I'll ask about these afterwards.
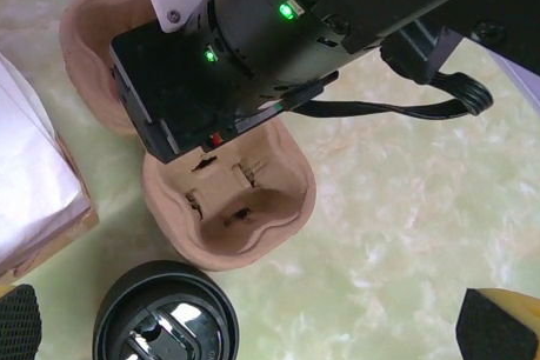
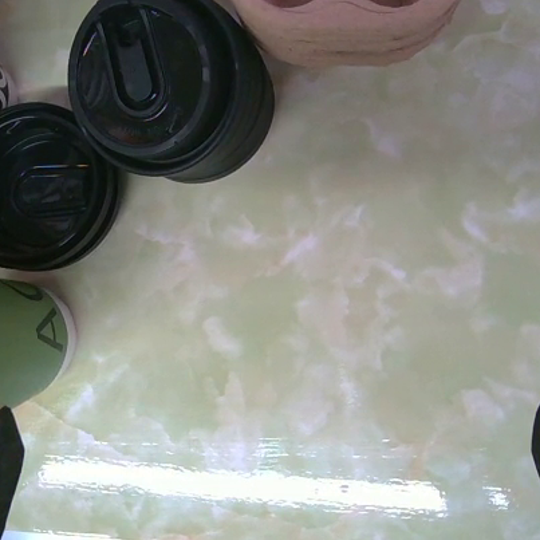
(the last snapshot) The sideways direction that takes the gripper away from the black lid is right.
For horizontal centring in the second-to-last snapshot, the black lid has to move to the right.
